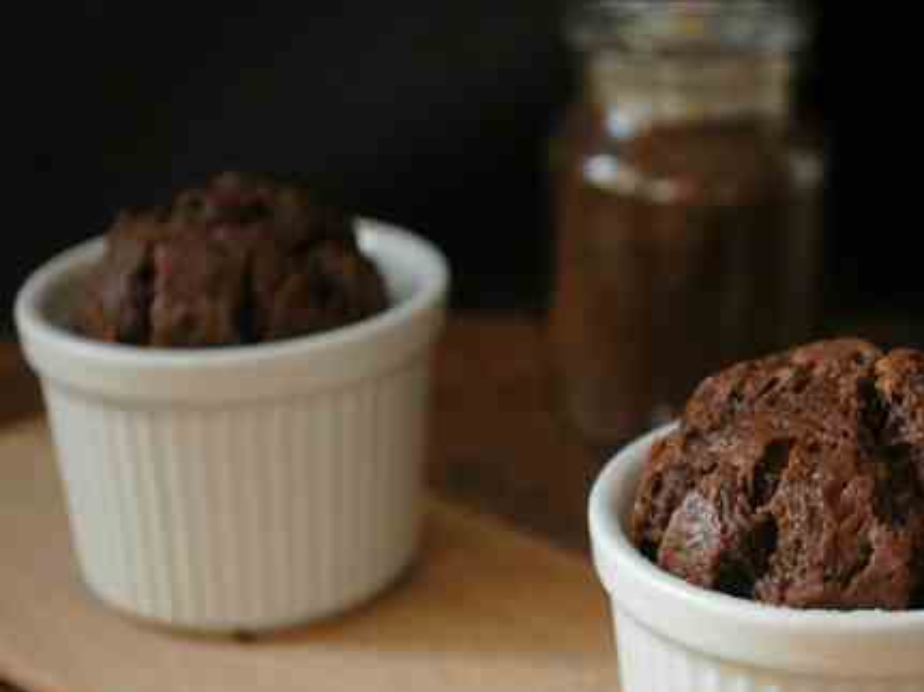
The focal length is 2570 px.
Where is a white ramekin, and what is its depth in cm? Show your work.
Pixel: (243, 453)
Opposite edges: (63, 474), (423, 427)
Size in the image = sqrt((423 - 63)^2 + (474 - 427)^2) = 363 px
Real size: about 7.8 cm
Distance from the camera = focal length * real size / size in the image = 2570 * 7.8 / 363 = 55.2 cm
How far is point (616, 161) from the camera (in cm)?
62.2
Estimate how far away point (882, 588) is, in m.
0.434
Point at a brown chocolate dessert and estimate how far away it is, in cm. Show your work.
Pixel: (230, 271)
Opposite edges: (88, 283), (367, 258)
Size in the image = sqrt((367 - 88)^2 + (283 - 258)^2) = 280 px
Real size: about 5.9 cm
Distance from the camera = focal length * real size / size in the image = 2570 * 5.9 / 280 = 54.2 cm
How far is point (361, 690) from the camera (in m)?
0.537
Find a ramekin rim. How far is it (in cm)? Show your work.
Pixel: (247, 350)
Opposite edges: (20, 328), (444, 294)
Size in the image = sqrt((444 - 20)^2 + (328 - 294)^2) = 425 px
Real size: about 9.1 cm
Distance from the camera = focal length * real size / size in the image = 2570 * 9.1 / 425 = 55.0 cm
